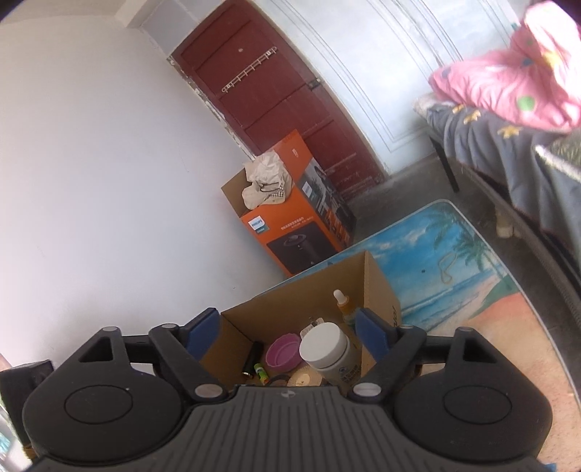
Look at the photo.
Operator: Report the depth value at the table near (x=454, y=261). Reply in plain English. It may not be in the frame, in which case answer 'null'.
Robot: As far as I can tell, the table near (x=454, y=261) is 0.36 meters from the camera.
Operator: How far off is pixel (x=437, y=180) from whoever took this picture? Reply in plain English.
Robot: In this image, the depth of pixel (x=437, y=180) is roughly 1.45 meters.
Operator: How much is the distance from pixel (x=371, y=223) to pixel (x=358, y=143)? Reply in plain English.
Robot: The segment joining pixel (x=371, y=223) and pixel (x=358, y=143) has a length of 0.65 meters.
